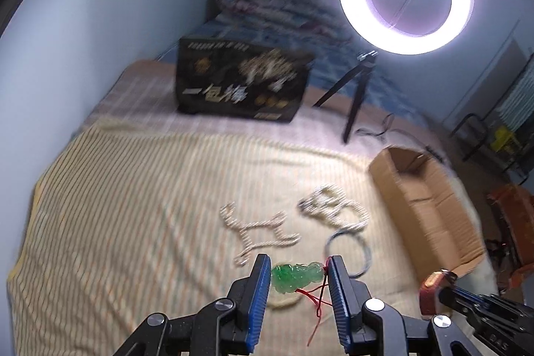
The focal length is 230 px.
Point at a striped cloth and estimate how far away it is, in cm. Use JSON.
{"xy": [128, 238], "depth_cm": 22.0}
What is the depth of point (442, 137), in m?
1.69
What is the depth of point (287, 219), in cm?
31.4
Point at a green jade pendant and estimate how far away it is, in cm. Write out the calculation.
Position in the image: (289, 278)
Endpoints: (296, 264), (299, 288)
Span in the image = √((299 − 296)² + (288 − 264)²) = 24 px
Actual span ≈ 1.4 cm
Distance from the camera = focal length × actual span ÷ span in the image = 230 × 1.4 ÷ 24 = 13.4 cm
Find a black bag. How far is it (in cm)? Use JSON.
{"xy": [223, 77], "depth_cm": 33.2}
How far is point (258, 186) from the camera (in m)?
0.33
